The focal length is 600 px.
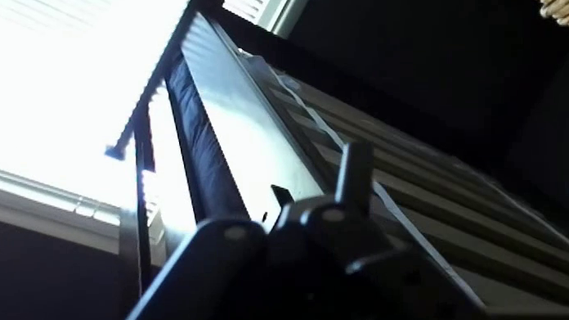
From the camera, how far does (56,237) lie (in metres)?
1.704

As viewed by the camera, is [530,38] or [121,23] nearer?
[121,23]

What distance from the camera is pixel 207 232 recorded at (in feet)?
0.391

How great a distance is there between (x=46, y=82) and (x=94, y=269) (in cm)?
52.9

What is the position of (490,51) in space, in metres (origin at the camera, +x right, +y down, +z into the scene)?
(0.635, -0.336, 1.774)

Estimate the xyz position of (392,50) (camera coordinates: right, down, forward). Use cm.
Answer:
(31.7, -32.2, 172.3)

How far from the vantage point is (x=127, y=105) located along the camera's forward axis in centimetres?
163.9

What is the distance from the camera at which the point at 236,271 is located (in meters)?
0.107

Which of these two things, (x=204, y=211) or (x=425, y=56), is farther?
(x=425, y=56)

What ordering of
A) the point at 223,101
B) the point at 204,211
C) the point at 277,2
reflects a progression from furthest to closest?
the point at 277,2 → the point at 223,101 → the point at 204,211

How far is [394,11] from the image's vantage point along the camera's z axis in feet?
5.486

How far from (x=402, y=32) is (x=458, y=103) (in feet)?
1.020

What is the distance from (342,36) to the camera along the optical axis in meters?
1.682

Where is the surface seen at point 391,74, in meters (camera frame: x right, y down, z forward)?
(0.318, -0.254, 1.755)

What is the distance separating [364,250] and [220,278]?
0.026 meters

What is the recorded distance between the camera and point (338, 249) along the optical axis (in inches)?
4.39

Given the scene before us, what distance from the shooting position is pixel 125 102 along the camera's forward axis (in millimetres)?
1633

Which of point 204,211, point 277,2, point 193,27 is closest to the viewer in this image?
point 204,211

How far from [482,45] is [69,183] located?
1.240 m

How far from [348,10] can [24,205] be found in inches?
39.05

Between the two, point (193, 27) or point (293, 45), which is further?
point (293, 45)

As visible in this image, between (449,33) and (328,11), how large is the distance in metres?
0.381

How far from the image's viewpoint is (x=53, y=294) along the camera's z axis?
5.825 feet
